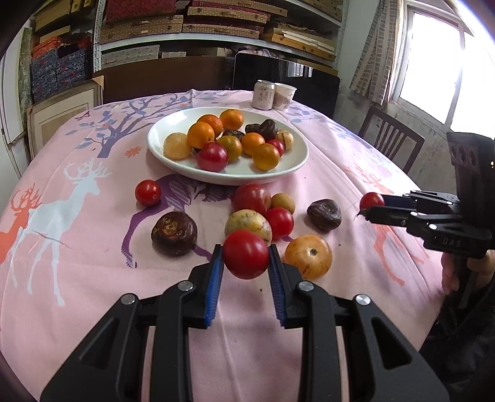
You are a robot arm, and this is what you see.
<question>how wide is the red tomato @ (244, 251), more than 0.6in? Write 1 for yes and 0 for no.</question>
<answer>1</answer>
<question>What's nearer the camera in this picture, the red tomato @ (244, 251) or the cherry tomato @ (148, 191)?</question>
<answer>The red tomato.</answer>
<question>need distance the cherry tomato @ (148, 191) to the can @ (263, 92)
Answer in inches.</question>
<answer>Approximately 18.5in.</answer>
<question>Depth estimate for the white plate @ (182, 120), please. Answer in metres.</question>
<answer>Approximately 0.326m.</answer>
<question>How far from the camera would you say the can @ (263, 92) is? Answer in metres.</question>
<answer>Approximately 0.494m.</answer>
